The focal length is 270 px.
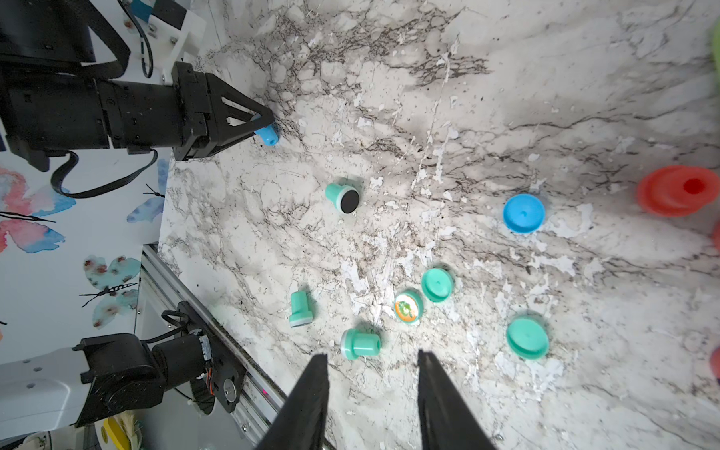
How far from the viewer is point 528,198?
0.187 metres

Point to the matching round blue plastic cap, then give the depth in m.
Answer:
(524,213), 0.191 m

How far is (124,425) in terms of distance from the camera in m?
0.589

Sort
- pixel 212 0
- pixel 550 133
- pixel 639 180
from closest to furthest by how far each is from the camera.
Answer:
1. pixel 639 180
2. pixel 550 133
3. pixel 212 0

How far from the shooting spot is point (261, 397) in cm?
37.0

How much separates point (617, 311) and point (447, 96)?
184 mm

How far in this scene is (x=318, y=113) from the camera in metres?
0.307

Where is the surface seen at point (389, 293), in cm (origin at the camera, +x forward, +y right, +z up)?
(25.9, 2.9, -6.1)

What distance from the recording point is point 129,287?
0.606 m

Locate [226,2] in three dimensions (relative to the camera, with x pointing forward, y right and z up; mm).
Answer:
(413, -208, 323)

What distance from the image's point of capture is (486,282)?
20.9 centimetres

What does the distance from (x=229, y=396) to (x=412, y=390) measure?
0.293m

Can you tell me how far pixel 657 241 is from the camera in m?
0.155

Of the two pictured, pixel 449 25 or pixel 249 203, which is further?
pixel 249 203

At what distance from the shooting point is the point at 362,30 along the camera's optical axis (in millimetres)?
271

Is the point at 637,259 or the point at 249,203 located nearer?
the point at 637,259

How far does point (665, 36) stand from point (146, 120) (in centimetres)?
37.3

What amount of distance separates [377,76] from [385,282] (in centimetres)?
18.9
